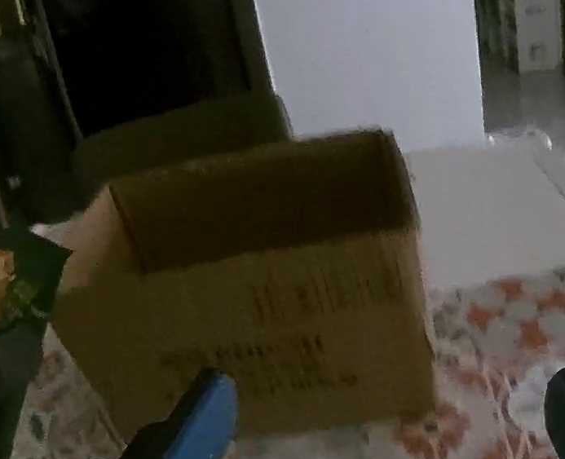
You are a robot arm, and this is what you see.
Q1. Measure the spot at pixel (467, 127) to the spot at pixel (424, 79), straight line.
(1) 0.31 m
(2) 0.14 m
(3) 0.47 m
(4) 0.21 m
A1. 4

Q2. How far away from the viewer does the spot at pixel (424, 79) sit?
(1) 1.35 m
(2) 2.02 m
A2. 1

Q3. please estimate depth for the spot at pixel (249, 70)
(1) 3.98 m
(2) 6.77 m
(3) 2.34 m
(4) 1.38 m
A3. 4

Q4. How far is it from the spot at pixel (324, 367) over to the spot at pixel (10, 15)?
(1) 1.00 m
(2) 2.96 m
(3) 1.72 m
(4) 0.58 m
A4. 3

